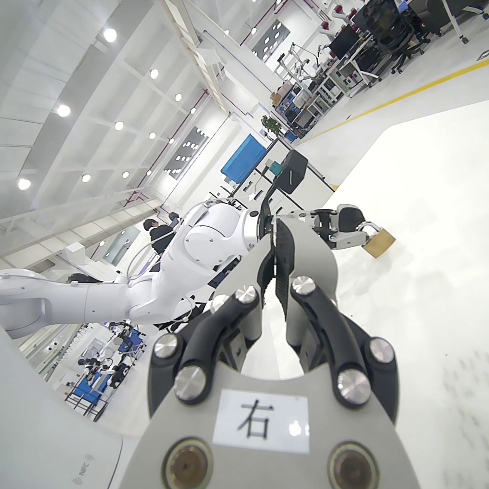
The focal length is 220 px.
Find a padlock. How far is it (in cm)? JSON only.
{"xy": [379, 241], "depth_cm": 35.0}
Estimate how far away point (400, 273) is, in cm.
30.4
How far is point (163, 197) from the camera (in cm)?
610.9
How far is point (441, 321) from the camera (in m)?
0.225
